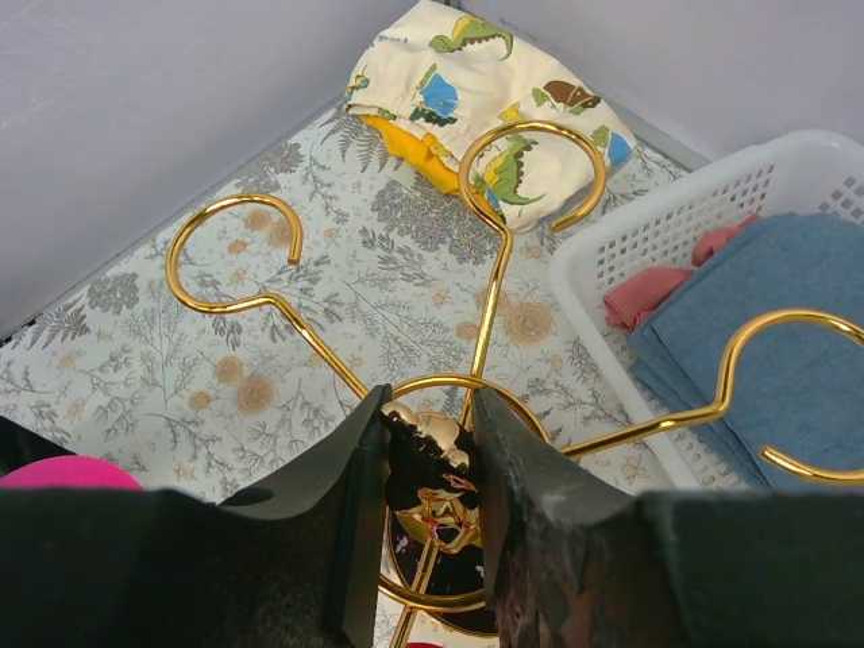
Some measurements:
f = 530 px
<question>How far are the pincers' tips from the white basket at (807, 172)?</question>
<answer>42.7 cm</answer>
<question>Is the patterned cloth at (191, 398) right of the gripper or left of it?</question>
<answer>Left</answer>
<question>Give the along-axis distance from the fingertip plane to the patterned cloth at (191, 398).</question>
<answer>19.1 cm</answer>
